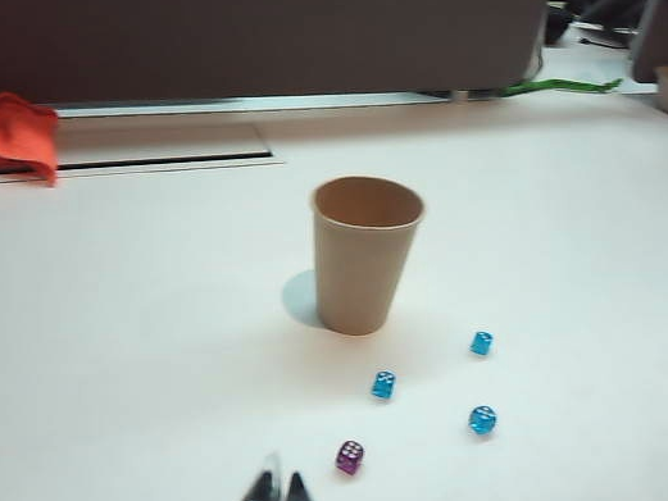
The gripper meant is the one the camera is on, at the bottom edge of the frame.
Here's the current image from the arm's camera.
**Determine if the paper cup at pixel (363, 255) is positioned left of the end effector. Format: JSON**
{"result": false}

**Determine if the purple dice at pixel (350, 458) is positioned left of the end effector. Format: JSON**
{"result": false}

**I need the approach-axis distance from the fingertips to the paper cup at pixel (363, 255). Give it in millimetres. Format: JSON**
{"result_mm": 255}

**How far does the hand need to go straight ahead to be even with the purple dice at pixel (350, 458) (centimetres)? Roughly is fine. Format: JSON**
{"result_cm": 16}

